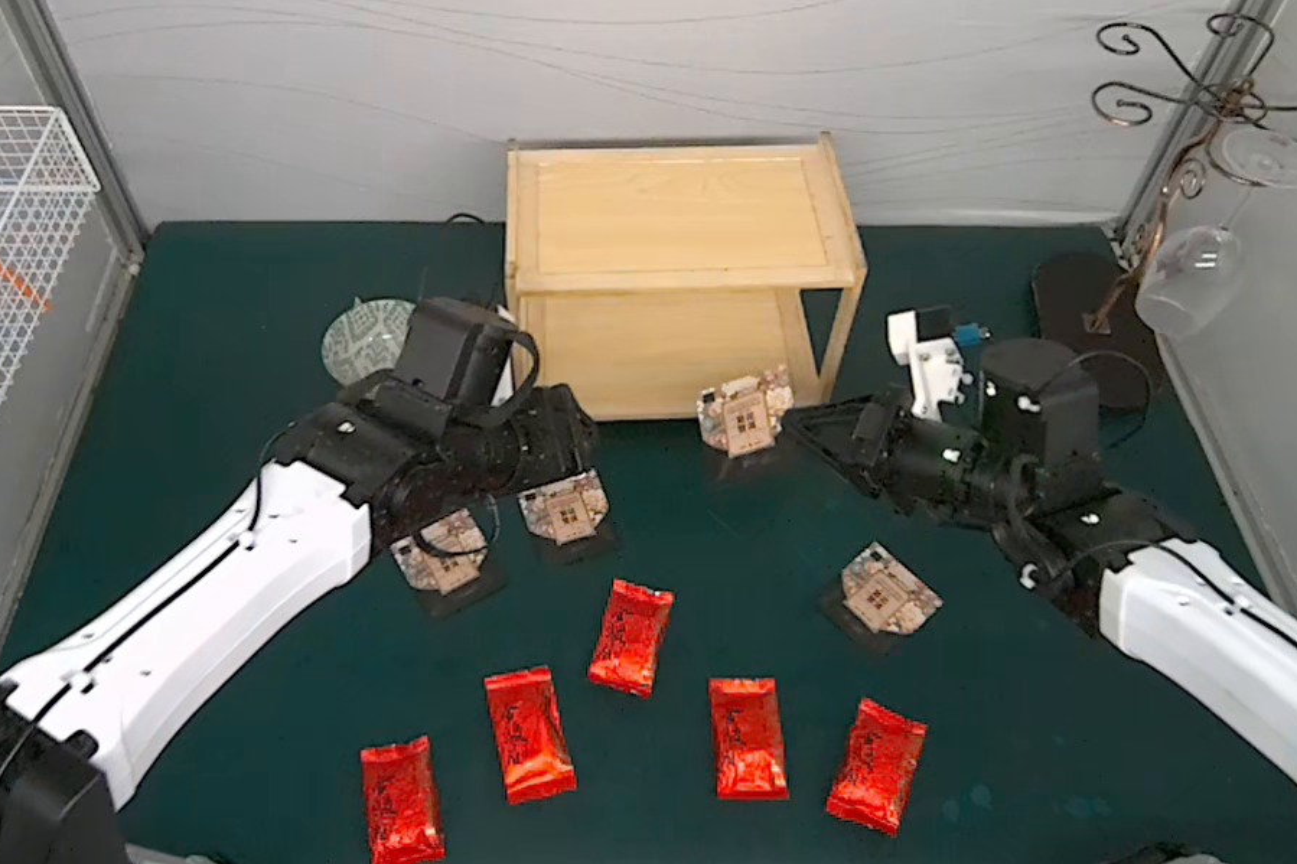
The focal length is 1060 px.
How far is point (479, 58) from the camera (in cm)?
108.9
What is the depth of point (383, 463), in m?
0.574
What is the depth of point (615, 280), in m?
0.908
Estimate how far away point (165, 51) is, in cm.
106.7
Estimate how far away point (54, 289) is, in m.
0.758
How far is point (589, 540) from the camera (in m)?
0.989
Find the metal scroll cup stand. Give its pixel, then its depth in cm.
(1123, 104), 87.7 cm
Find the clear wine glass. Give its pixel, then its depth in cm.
(1193, 269), 90.9 cm
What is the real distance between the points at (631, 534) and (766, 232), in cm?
30.5
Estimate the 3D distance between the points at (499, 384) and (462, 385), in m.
0.027
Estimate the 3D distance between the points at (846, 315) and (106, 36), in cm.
78.1
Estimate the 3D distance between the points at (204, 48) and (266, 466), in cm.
64.9
